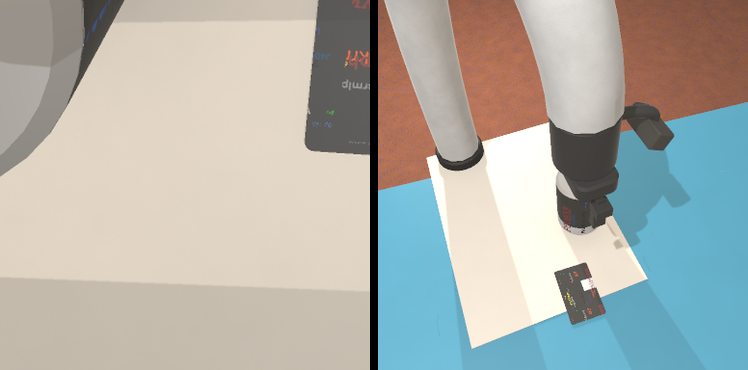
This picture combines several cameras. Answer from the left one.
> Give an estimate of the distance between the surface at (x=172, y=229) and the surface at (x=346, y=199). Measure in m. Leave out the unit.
0.06
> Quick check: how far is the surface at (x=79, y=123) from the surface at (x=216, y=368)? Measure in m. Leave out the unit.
0.11
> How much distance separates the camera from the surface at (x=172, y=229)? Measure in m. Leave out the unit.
0.29
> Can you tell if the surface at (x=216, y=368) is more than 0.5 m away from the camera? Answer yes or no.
no
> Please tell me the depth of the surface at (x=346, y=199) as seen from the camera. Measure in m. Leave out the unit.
0.28
